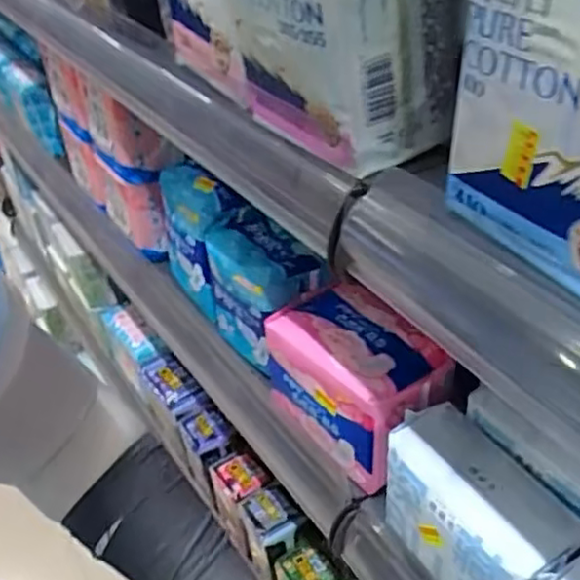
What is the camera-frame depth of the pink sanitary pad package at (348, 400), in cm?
47.1
